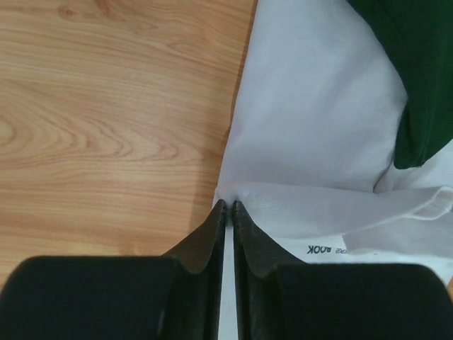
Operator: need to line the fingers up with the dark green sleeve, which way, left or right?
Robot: right
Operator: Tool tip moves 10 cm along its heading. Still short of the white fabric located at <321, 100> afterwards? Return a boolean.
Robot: false
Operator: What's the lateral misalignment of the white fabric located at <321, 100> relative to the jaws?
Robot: 5.5 cm right
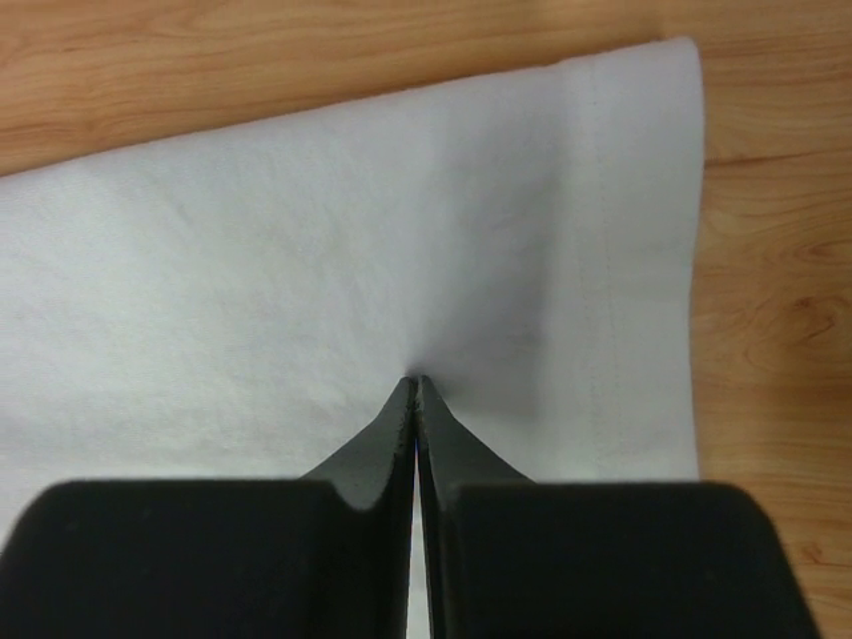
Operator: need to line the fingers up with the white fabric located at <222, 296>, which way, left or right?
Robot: left
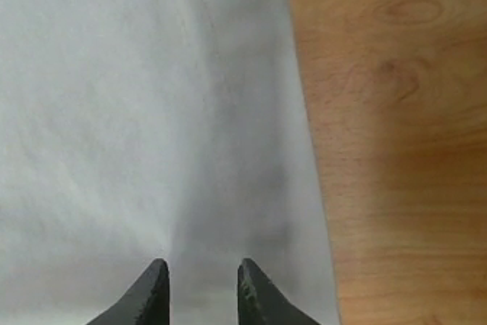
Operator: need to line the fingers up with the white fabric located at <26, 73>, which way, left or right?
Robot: left
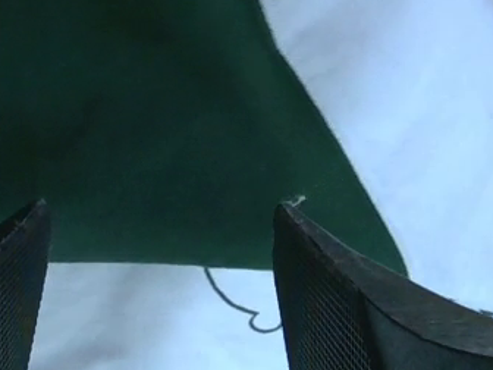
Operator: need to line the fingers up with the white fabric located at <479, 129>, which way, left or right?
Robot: right
